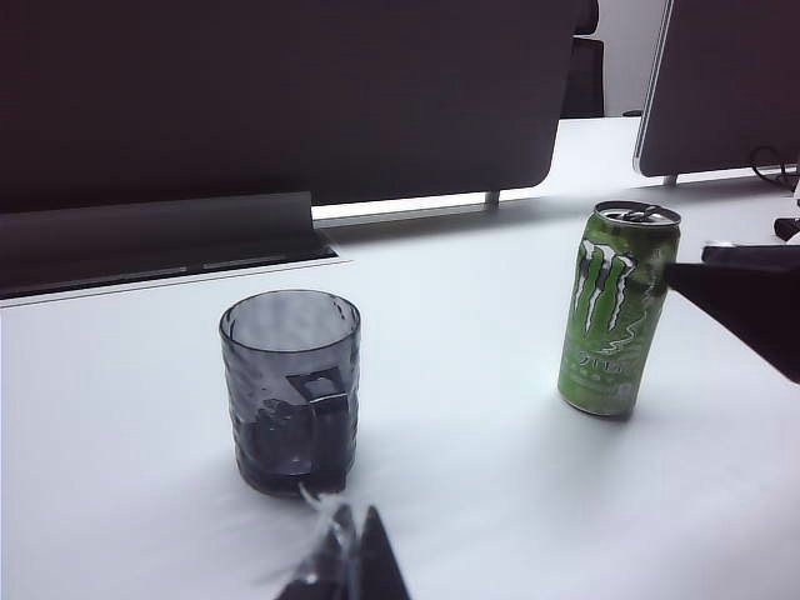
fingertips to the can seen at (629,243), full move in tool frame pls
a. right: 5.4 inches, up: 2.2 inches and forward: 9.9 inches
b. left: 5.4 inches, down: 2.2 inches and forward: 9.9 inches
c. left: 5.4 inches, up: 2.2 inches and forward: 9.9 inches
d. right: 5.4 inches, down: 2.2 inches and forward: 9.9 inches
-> d. right: 5.4 inches, down: 2.2 inches and forward: 9.9 inches
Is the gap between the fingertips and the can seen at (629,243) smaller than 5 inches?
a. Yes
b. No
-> b. No
